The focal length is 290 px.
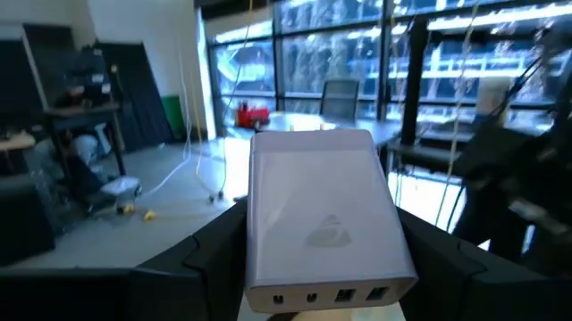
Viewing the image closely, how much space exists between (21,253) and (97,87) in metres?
1.46

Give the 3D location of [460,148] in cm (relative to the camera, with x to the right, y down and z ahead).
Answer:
(51.6, -4.5, 86.2)

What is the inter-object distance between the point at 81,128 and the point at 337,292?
3308 millimetres

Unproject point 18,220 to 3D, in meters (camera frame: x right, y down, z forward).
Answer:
(-1.939, 0.412, 2.054)

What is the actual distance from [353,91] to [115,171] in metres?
2.73

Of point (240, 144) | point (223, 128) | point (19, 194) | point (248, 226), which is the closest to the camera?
point (248, 226)

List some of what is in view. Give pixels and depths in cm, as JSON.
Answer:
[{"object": "pale lavender block", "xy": [322, 214], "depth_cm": 8.3}]

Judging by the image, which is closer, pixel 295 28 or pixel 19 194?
pixel 19 194

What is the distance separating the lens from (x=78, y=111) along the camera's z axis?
8.265 feet

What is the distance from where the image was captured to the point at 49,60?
2.35m

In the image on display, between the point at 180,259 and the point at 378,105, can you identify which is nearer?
the point at 180,259

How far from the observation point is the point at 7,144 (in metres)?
1.99

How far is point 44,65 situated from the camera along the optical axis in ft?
7.69

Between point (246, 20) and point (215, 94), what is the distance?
1.41 metres

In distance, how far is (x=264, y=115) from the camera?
2.59 m

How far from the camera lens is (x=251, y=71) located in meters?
4.36

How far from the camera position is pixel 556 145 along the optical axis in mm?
210

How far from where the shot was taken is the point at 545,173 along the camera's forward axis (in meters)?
0.22
